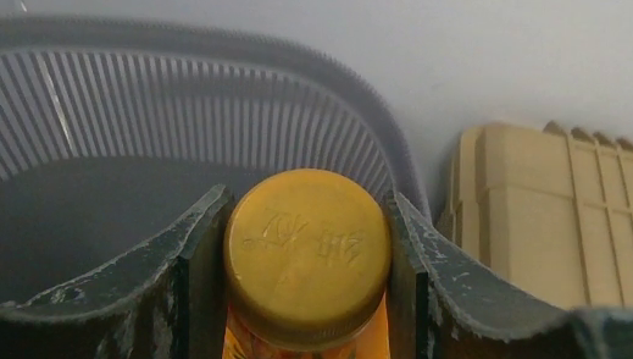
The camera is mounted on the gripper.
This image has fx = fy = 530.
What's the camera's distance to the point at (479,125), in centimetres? 38.0 centimeters
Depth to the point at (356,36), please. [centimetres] 35.0 centimeters
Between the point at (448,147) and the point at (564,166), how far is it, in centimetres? 9.7 centimeters
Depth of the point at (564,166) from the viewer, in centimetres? 34.3 centimeters
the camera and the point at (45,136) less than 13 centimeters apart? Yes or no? no
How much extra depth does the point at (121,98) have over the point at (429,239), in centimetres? 18.4 centimeters
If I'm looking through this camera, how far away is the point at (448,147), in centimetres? 41.9 centimeters
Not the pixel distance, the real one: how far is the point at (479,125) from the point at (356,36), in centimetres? 11.3 centimeters
